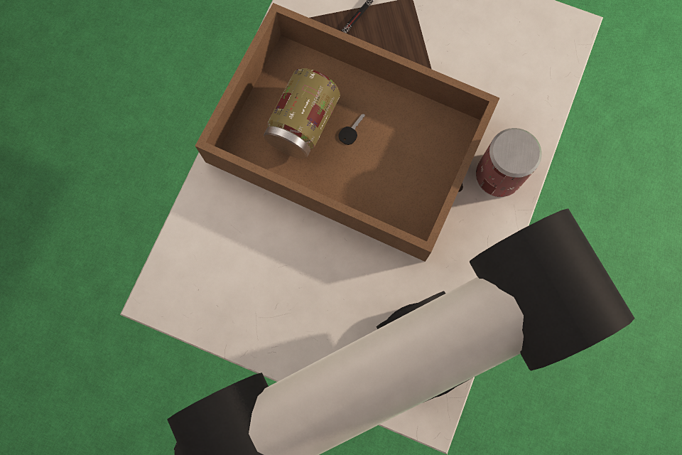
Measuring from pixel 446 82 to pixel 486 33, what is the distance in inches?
6.50

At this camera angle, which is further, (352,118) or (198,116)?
(198,116)

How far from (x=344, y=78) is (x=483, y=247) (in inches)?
13.84

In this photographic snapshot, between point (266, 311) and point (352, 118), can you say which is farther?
point (352, 118)

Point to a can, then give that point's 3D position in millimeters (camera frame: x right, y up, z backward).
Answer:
[508, 162], at (236, 92, -931)

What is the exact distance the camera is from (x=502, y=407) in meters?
1.773

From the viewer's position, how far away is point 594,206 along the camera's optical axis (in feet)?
6.227

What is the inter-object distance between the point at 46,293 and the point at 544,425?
1.414 metres

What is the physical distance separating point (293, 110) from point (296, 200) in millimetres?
135

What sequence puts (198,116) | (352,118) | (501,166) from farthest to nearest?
1. (198,116)
2. (352,118)
3. (501,166)

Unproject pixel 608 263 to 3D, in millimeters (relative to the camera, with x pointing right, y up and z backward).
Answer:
(753, -101, -1860)

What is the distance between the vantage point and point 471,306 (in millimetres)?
589

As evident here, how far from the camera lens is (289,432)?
1.993 ft

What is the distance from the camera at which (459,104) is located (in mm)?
1043

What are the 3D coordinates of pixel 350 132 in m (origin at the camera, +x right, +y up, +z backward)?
(0.015, 0.151, -1.053)

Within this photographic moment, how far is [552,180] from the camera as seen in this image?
191.7cm

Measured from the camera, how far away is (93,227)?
6.221 ft

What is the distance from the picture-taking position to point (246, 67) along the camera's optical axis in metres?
1.009
